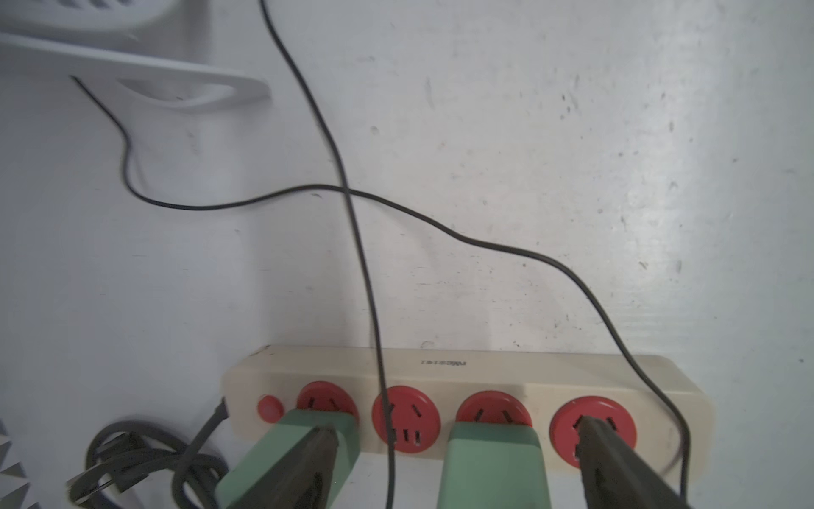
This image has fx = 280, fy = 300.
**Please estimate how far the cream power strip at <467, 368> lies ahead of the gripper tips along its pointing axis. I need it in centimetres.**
Estimated 4.3 centimetres.

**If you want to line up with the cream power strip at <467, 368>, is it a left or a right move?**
That's right.

